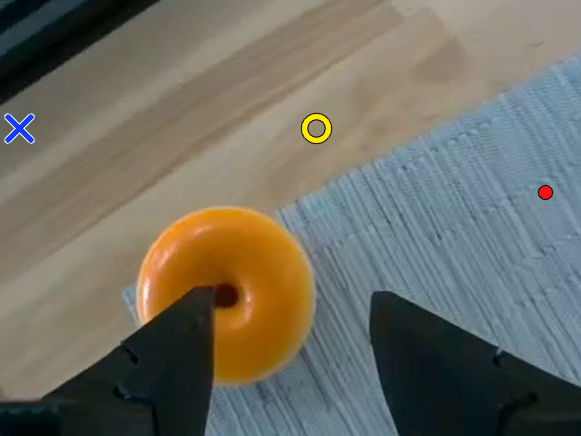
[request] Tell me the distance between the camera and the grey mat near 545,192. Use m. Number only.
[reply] 0.161
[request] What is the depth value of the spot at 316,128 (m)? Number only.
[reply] 0.163
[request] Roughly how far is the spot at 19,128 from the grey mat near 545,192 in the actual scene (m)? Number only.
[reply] 0.181
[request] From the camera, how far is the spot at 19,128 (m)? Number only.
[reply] 0.162
